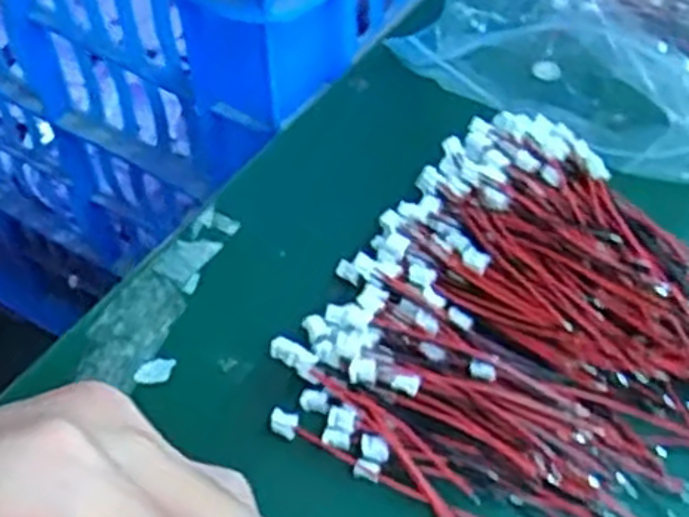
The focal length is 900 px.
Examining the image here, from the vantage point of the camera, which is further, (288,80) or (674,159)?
(288,80)

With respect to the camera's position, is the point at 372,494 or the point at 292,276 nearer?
the point at 372,494

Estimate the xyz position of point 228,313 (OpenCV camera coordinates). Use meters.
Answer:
(-0.035, 0.017, 0.281)

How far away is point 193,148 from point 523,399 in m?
0.21

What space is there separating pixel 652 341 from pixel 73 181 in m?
0.34

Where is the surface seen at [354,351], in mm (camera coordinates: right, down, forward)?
(3, 26, 254)

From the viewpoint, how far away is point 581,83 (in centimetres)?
32.0

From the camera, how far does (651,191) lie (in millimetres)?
302

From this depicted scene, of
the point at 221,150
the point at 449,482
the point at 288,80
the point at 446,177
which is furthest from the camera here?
the point at 221,150

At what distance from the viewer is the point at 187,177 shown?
42.0 cm

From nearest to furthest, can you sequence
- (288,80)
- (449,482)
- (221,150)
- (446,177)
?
(449,482) → (446,177) → (288,80) → (221,150)

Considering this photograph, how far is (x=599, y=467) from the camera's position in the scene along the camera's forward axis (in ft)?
0.80

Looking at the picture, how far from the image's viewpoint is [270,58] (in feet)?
1.03

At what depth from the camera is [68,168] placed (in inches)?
19.07

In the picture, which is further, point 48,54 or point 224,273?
point 48,54

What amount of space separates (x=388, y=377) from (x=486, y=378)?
2.7 centimetres

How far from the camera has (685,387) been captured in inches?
9.75

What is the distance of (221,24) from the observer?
1.020 ft

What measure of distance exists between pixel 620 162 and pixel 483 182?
0.06 meters

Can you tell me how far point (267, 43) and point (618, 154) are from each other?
0.409 ft

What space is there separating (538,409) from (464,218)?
6.2 cm

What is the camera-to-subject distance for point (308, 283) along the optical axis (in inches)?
11.18

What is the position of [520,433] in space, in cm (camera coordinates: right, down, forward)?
(4.8, 4.7, 24.4)
